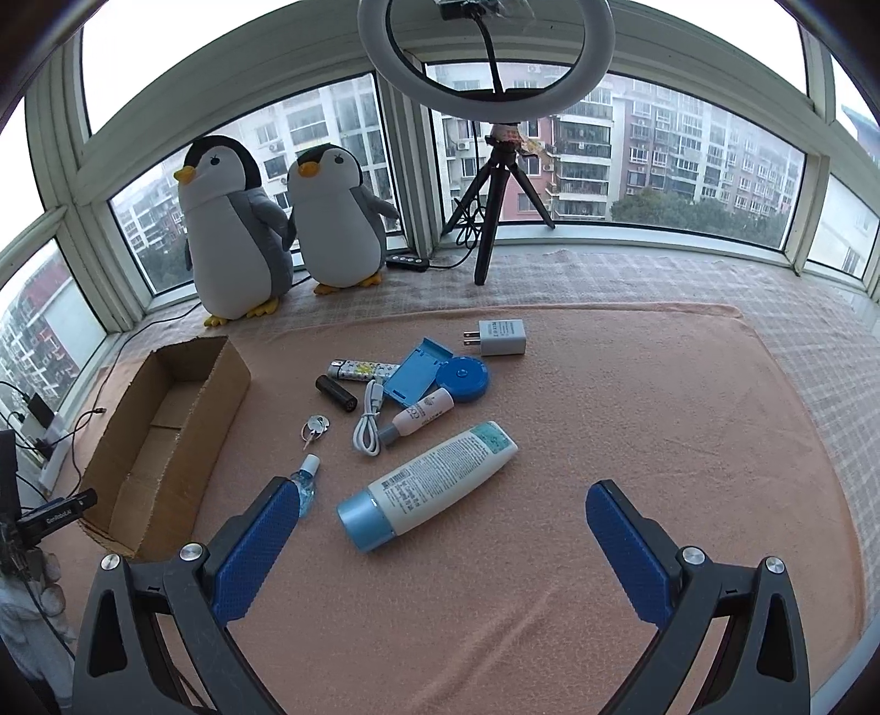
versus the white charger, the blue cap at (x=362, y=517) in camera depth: closer
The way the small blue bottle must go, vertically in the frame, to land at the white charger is up.
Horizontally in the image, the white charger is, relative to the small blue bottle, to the right.
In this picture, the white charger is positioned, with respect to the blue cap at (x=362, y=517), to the right.
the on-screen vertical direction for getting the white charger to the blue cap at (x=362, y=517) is down
